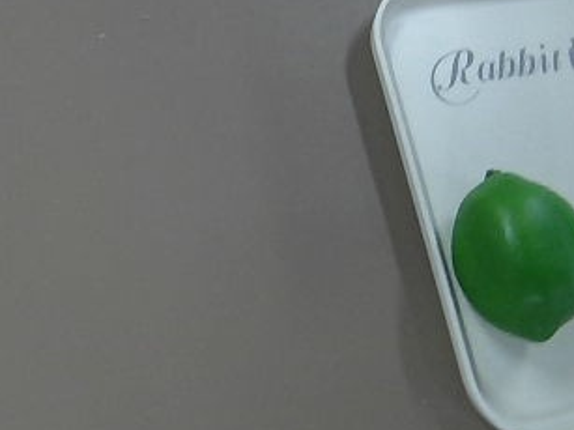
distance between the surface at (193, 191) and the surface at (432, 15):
0.15 m
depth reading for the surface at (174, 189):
0.38 m
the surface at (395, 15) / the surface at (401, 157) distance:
0.07 m
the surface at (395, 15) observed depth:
0.43 m
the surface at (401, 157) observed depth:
0.41 m
